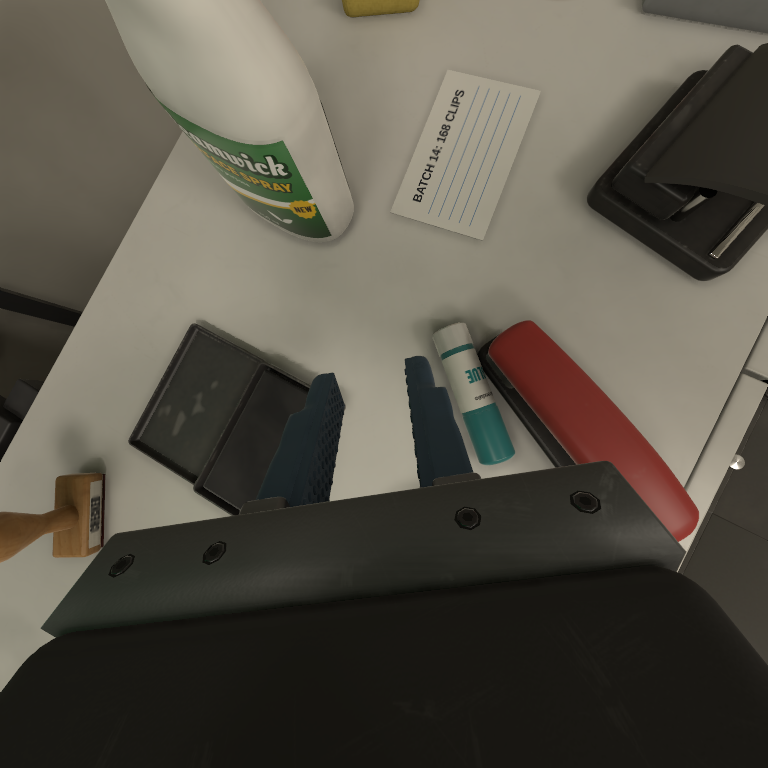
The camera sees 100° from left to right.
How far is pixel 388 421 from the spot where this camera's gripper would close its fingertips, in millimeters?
93

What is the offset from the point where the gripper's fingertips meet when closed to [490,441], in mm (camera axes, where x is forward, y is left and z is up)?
(54, -74, -38)

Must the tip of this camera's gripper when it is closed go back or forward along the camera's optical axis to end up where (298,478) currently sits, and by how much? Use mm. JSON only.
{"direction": "back", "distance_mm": 58}

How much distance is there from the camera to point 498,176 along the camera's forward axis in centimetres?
24.7

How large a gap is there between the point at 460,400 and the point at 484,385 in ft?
0.061

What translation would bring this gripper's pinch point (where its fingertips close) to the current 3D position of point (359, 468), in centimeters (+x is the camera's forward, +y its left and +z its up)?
(8.8, 1.3, -6.4)

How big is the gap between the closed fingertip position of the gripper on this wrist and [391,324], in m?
0.106

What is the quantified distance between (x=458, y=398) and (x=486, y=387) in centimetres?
2.0

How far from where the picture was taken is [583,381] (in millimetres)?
180

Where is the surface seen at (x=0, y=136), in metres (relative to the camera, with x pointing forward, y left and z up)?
(0.489, 0.582, 0.376)

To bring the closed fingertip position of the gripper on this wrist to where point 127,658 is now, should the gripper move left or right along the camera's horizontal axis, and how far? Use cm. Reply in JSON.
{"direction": "left", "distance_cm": 3.5}

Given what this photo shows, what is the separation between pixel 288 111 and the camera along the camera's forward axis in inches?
6.09

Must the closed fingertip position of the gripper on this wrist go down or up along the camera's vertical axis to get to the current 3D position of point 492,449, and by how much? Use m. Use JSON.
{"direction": "down", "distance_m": 0.043}

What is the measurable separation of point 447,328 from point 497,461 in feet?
0.306

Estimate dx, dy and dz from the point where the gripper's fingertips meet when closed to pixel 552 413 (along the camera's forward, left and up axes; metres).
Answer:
(0.026, -0.099, -0.017)

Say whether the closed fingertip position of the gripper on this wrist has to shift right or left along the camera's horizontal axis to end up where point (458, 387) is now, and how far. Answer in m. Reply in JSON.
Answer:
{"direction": "right", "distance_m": 0.055}

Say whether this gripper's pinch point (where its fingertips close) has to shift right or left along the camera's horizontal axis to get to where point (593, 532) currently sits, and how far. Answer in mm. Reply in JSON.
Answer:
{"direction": "right", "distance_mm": 39}

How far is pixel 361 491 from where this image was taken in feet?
0.789

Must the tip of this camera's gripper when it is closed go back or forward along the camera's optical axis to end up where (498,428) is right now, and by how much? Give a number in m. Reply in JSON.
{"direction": "forward", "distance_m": 0.056}

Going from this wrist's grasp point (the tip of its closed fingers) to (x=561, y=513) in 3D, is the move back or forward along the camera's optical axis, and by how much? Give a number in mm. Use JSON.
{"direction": "back", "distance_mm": 98}
